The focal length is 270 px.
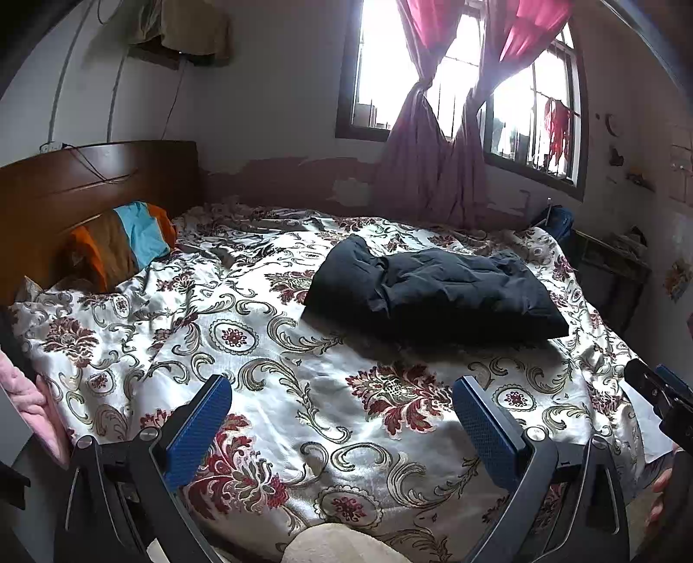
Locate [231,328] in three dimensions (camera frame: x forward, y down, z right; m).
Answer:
(0.366, 0.041, -0.161)

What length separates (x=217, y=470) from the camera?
8.59 inches

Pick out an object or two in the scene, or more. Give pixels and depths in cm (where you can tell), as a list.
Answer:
- flowered bedspread [269, 390]: 30.8 cm
- dark navy padded garment [438, 290]: 42.3 cm
- wooden headboard [87, 191]

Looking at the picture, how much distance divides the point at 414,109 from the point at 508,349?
1300 mm

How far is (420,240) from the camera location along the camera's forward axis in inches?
43.09

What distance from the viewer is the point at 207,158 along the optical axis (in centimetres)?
129.1

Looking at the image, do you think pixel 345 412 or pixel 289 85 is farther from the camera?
pixel 289 85

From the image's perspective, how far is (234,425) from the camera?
10.19 inches

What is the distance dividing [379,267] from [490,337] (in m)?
0.243

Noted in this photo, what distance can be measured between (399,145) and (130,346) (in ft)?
4.607

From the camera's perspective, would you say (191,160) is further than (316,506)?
Yes

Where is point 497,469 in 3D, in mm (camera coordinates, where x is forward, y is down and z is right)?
(63, 55, 50)

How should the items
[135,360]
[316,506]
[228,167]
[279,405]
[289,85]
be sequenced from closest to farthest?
[316,506] → [279,405] → [135,360] → [289,85] → [228,167]

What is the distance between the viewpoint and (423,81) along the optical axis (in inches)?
41.47

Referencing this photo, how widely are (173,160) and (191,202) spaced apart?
0.912 feet

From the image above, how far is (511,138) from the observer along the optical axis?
3.797 feet

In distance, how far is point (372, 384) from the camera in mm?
354

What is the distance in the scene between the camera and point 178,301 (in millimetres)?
546
